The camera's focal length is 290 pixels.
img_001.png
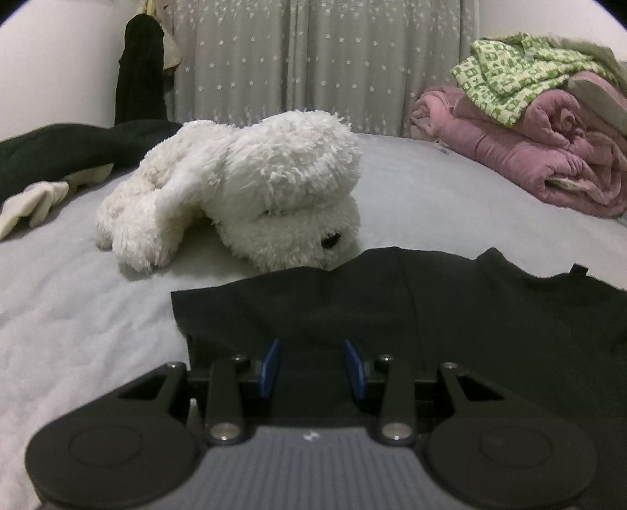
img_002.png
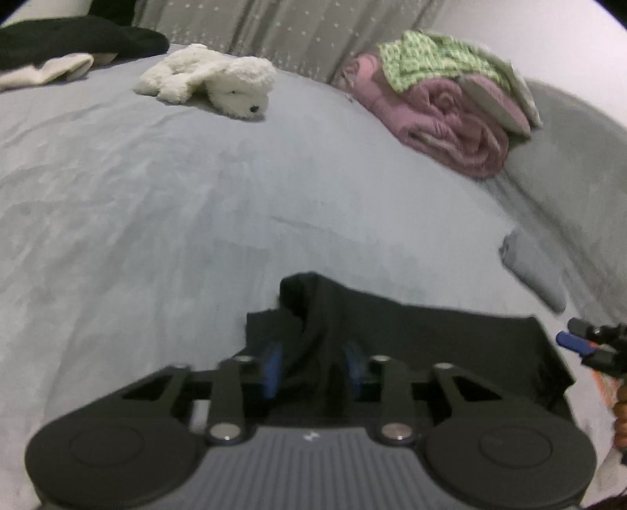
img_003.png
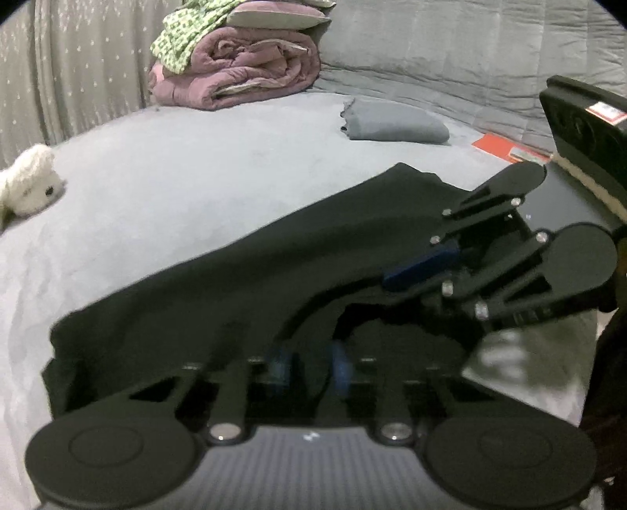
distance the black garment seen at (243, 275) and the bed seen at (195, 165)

29.5 cm

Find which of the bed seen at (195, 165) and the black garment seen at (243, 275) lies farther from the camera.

The bed

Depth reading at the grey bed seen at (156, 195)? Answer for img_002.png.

23.1 cm

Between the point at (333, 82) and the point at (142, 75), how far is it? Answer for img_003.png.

164.6 cm

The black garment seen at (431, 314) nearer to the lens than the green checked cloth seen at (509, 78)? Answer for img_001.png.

Yes

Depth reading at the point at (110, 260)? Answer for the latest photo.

23.1 cm

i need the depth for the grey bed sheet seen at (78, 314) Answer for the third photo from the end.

15.5 cm

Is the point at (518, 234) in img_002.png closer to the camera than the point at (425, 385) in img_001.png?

No

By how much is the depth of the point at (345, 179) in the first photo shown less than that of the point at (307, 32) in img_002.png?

141.8 cm

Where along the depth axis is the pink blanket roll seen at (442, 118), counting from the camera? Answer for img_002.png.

82.8 cm

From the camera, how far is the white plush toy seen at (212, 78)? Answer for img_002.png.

38.8 cm

